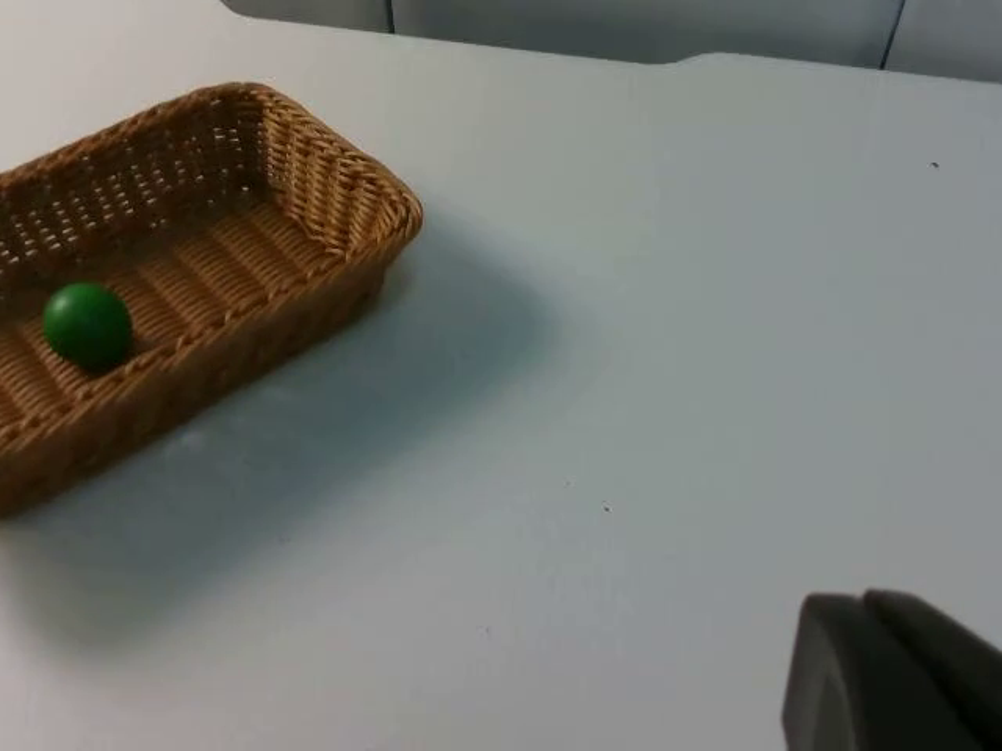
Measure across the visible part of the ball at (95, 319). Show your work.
True size ≈ 4.3 cm
Opposite edges: (62, 359), (116, 294)
Size in the image = √((116 - 62)² + (359 - 294)²) = 85 px
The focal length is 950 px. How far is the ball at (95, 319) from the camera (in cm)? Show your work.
Distance from the camera = focal length · true size / size in the image = 950 · 4.3 / 85 = 48.1 cm
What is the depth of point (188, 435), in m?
0.484
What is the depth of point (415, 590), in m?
0.423
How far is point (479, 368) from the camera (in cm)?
51.4
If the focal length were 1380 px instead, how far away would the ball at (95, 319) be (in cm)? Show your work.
Distance from the camera = focal length · true size / size in the image = 1380 · 4.3 / 85 = 69.8 cm
